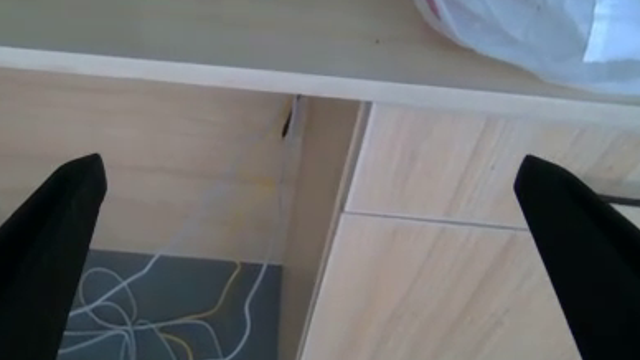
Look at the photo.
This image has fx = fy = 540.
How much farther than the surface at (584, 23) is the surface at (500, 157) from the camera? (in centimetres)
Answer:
approximately 16.5 centimetres
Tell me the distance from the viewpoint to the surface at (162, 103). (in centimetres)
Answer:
approximately 98.1 centimetres
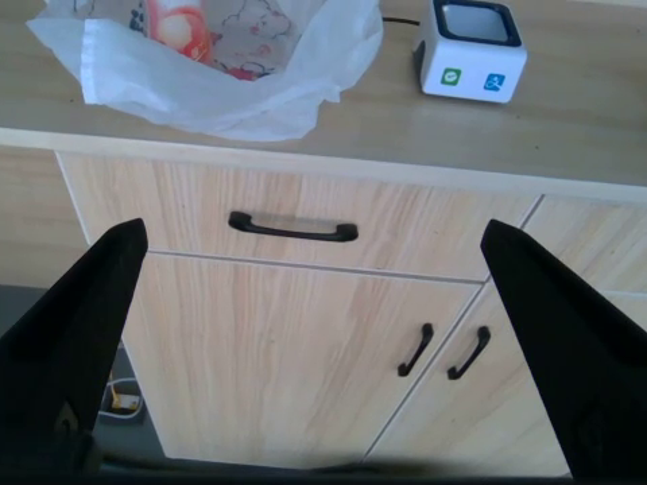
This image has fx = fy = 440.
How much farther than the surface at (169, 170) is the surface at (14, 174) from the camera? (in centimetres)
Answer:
approximately 56.3 centimetres
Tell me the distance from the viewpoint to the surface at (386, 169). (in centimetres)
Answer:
approximately 40.3 centimetres
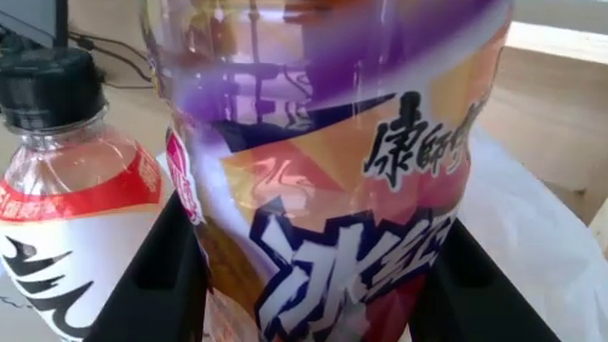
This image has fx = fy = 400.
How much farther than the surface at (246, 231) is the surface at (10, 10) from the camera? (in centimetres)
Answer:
approximately 45.6 centimetres
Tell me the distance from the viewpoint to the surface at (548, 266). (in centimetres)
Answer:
approximately 13.7 centimetres
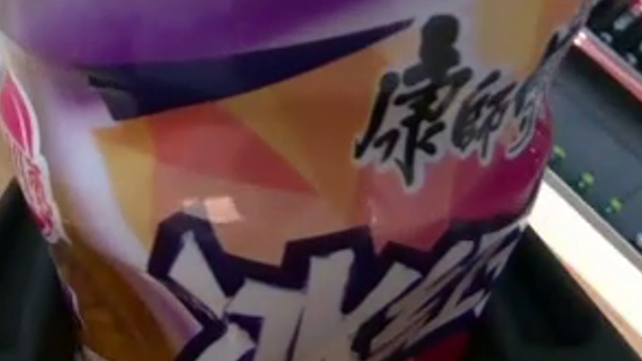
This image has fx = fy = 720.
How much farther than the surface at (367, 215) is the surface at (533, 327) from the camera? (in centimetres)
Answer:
approximately 2.3 centimetres
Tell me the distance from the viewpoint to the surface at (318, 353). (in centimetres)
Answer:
approximately 7.6 centimetres
